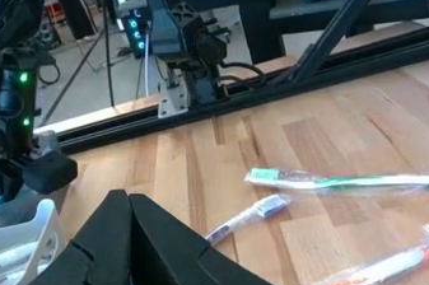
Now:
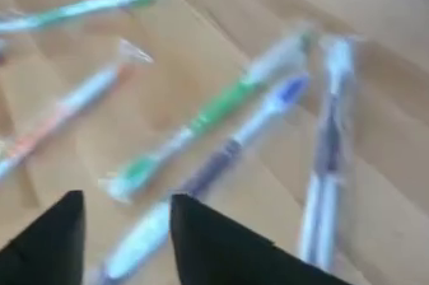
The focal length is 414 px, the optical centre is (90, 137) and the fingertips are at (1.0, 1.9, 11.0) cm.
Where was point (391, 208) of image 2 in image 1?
out of view
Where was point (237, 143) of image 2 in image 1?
out of view
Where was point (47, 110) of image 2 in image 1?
[338, 274]
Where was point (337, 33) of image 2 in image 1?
out of view
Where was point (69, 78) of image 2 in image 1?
[361, 247]
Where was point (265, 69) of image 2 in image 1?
out of view
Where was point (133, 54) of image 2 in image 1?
out of view
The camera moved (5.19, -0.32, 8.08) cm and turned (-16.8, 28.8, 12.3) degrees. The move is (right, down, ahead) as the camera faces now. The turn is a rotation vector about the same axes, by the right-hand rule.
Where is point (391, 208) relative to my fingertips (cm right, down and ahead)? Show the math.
In image 1: out of view, so can't triangulate
Depth by eye ~ 20.7 cm
Right of the camera ~ 15.3 cm
Down from the camera ~ 3.6 cm
Offset = (right, down, depth) - fingertips = (15.3, 3.6, 20.7) - (1.0, 1.9, 11.0) = (14.3, 1.7, 9.7) cm
If I closed now, would that point be between the fingertips? no
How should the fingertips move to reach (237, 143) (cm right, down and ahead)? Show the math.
In image 1: out of view, so can't triangulate
Depth by eye ~ 25.1 cm
Right of the camera = (x - centre x) * depth / focal length = (237 - 90) * 25.1 / 414 = 8.9 cm
Down from the camera = (y - centre y) * depth / focal length = (143 - 137) * 25.1 / 414 = 0.4 cm
Offset = (right, down, depth) - fingertips = (8.9, 0.4, 25.1) - (1.0, 1.9, 11.0) = (7.9, -1.5, 14.1) cm
If I closed now, would that point be between the fingertips? no
